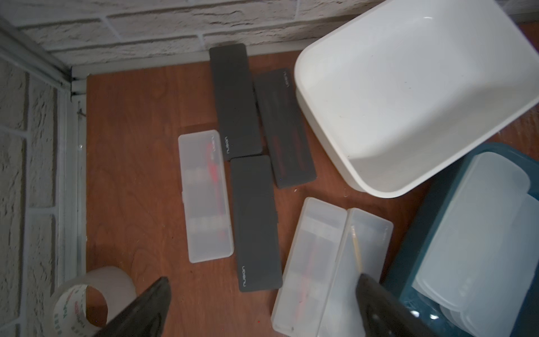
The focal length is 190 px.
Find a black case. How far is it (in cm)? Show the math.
Position in the image: (253, 201)
Edges: (234, 225), (277, 221)
Apparent span = √((277 - 234)² + (225 - 221)²) = 43 px
True span ≈ 7.1 cm
Distance = focal length × true span / apparent span = 190 × 7.1 / 43 = 31.4 cm
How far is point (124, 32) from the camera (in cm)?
33.3
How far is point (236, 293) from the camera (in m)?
0.32
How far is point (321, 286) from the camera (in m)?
0.30
